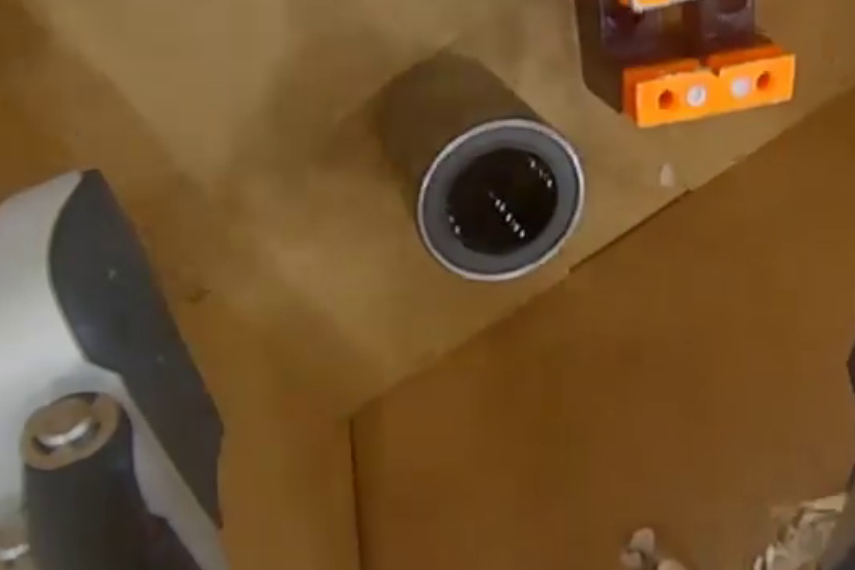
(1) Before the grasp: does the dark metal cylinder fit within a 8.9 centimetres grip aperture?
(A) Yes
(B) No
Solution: A
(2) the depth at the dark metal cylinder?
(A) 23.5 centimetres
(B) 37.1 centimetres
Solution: A
